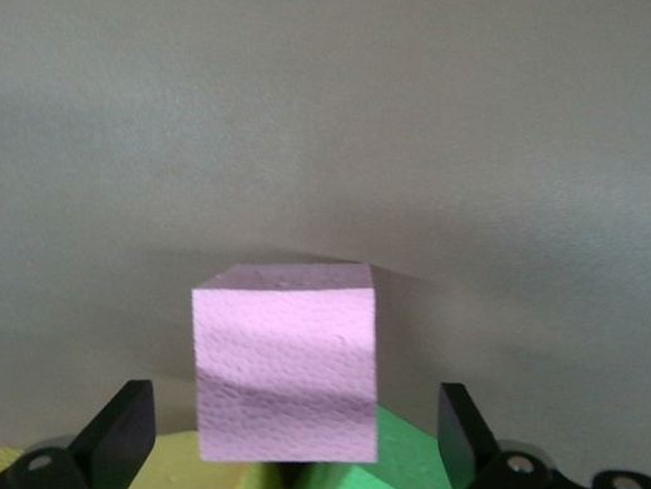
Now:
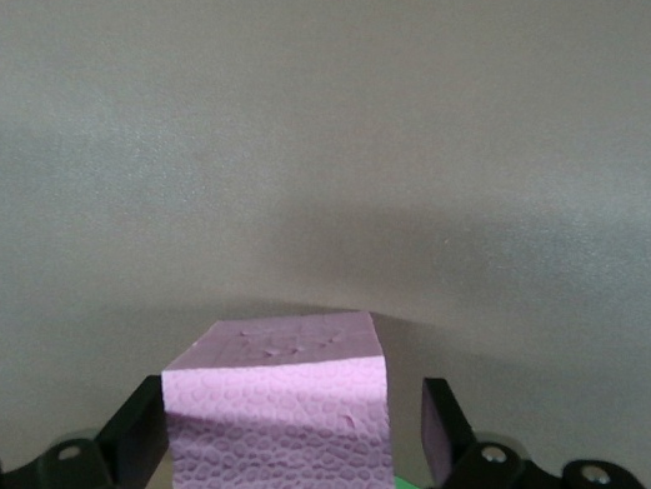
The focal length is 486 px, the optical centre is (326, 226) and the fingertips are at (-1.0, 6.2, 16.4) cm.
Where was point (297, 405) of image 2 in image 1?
[301, 324]
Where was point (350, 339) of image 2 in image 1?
[348, 279]
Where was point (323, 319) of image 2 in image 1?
[328, 266]
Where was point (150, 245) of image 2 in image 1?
[183, 195]
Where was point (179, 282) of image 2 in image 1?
[207, 228]
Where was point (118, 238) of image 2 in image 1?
[156, 188]
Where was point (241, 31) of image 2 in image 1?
[272, 12]
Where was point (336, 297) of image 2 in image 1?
[343, 251]
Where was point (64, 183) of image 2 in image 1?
[112, 137]
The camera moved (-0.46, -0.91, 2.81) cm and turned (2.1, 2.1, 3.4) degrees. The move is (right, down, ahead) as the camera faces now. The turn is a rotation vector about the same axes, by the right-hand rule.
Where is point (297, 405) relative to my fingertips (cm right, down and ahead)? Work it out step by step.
Match in image 1: (301, 324)
Lens distortion: small
Corrected for the turn = (301, 324) rotated by (-2.1, -2.1, -3.4) degrees = (289, 345)
Shift in y = 345 - 405 = -60 px
Pixels from centre = 345 - 226 = 119 px
Depth = (focal length * move down - pixels from centre * move ahead) / shift = (486 * (-0.91) - 119 * 2.81) / (-60) = (-442.26 - 334.39) / (-60) = -776.65 / (-60) = 12.9 cm
Right of the camera = (x - centre x) * depth / focal length = (297 - 326) * 12.9 / 486 = -0.8 cm
Down from the camera = (y - centre y) * depth / focal length = (405 - 226) * 12.9 / 486 = 4.8 cm
Offset = (right, down, depth) - fingertips = (-0.8, 4.8, 12.9) - (-1.0, 6.2, 16.4) = (0.2, -1.4, -3.5) cm
Is that point where the fingertips would close? maybe
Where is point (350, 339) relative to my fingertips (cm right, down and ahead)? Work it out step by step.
Match in image 1: (348, 279)
Lens distortion: small
Corrected for the turn = (348, 279) rotated by (-2.1, -2.1, -3.4) degrees = (334, 296)
Shift in y = 296 - 339 = -43 px
Pixels from centre = 296 - 226 = 70 px
Depth = (focal length * move down - pixels from centre * move ahead) / shift = (486 * (-0.91) - 70 * 2.81) / (-43) = (-442.26 - 196.7) / (-43) = -638.96 / (-43) = 14.9 cm
Right of the camera = (x - centre x) * depth / focal length = (350 - 326) * 14.9 / 486 = 0.7 cm
Down from the camera = (y - centre y) * depth / focal length = (339 - 226) * 14.9 / 486 = 3.5 cm
Offset = (right, down, depth) - fingertips = (0.7, 3.5, 14.9) - (-1.0, 6.2, 16.4) = (1.7, -2.7, -1.5) cm
Is that point where the fingertips would close? no
